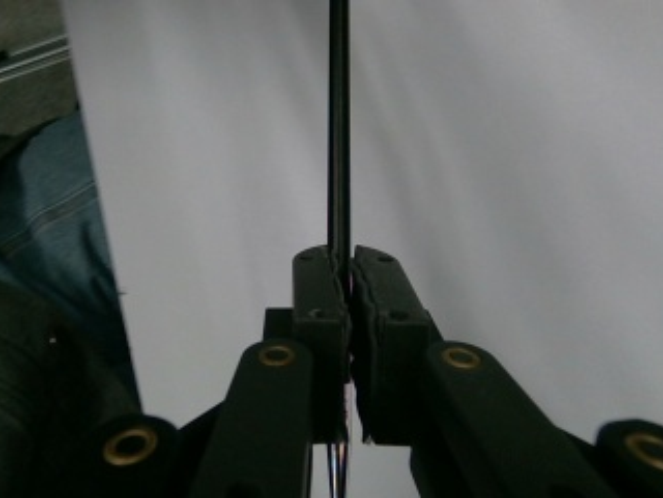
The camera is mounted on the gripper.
### Judging from the image, how far is pixel [467, 266] from pixel [653, 71] in cm?
Approximately 13.1 cm

### What's the depth of pixel [170, 77] in this frame in cm?
Approximately 23.7 cm

### Find the depth of pixel [653, 71]. I need it in cm.
Approximately 22.0 cm

### Depth estimate for pixel [467, 266], please. I need it in cm.
Approximately 19.5 cm

### Is pixel [278, 374] further back in the scene than pixel [599, 229]?
No

### Judging from the image, how far is pixel [104, 360] from pixel [421, 158] in cm?
Approximately 23.5 cm

### Which is closer: pixel [104, 360], pixel [421, 158]?
Pixel [421, 158]

